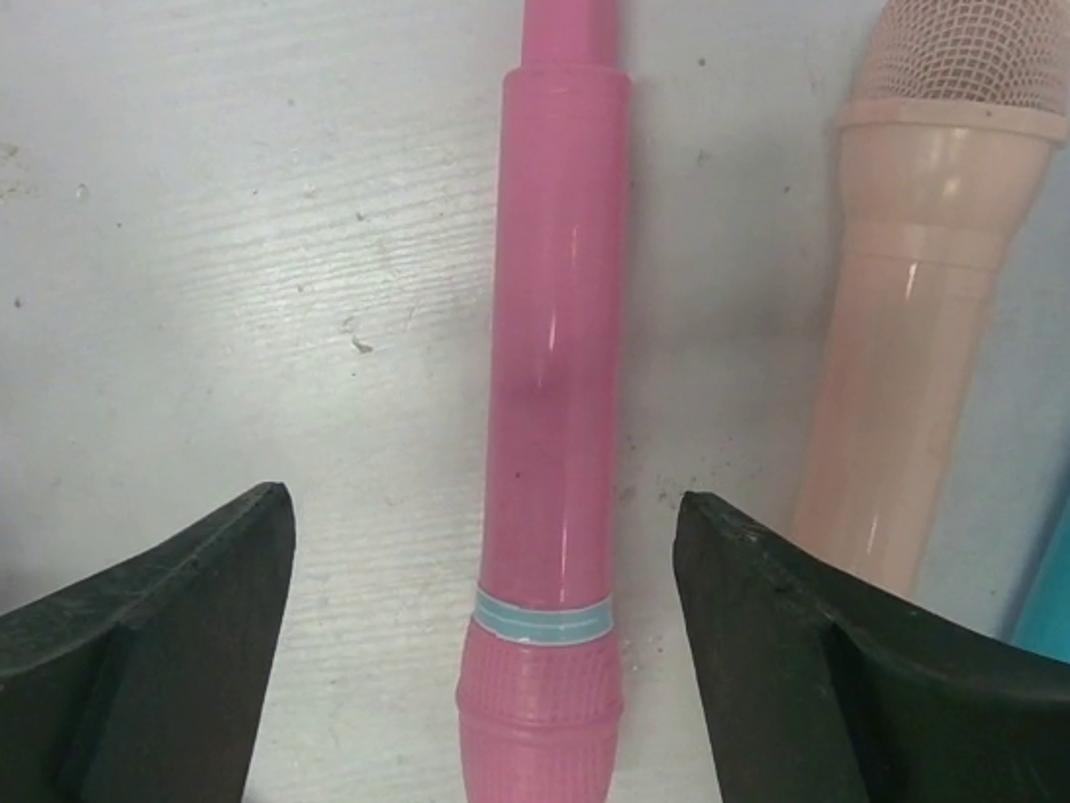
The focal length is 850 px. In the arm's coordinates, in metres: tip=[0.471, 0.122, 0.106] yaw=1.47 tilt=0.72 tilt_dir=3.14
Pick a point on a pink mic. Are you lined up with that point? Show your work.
Pink mic: at (551, 420)
Going straight down, the gripper lands at: (508, 429)
Gap right in the picture ~ 0.011 m
Gap up in the picture ~ 0.003 m
Picture right, in the arm's axes = (cos(yaw), sin(yaw)) = (cos(1.47), sin(1.47)) = (0.101, 0.995)
Picture up, in the arm's axes = (-sin(yaw), cos(yaw)) = (-0.995, 0.101)
Move = gap right * picture right + gap up * picture up = 0.011 * (0.101, 0.995) + 0.003 * (-0.995, 0.101) = (-0.002, 0.011) m
Goal = tip + move = (0.471, 0.122) + (-0.002, 0.011) = (0.469, 0.133) m
Distance to move = sqrt((-0.002)**2 + 0.011**2) = 0.011 m
Lined up (within 0.02 m)? 0.011 < 0.02, so yes
